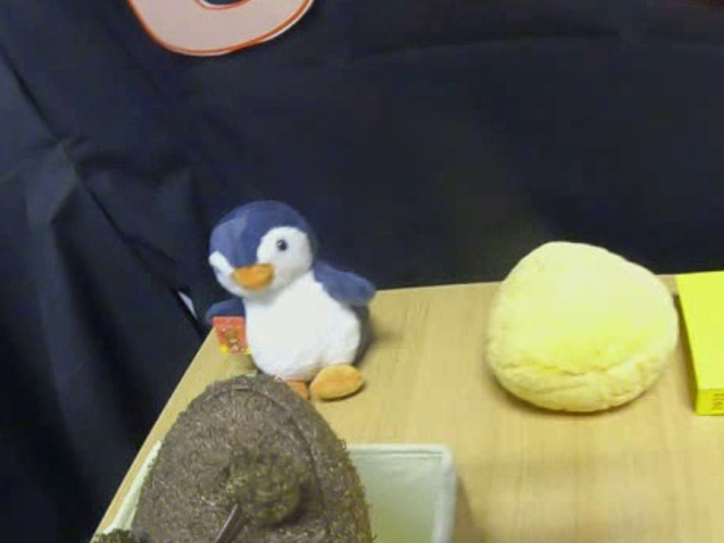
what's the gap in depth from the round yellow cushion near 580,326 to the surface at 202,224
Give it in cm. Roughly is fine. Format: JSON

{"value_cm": 55}

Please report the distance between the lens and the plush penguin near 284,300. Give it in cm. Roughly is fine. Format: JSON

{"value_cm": 50}

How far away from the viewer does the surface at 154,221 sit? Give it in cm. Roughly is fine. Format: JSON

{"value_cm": 88}

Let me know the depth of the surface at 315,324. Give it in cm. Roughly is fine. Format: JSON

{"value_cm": 50}

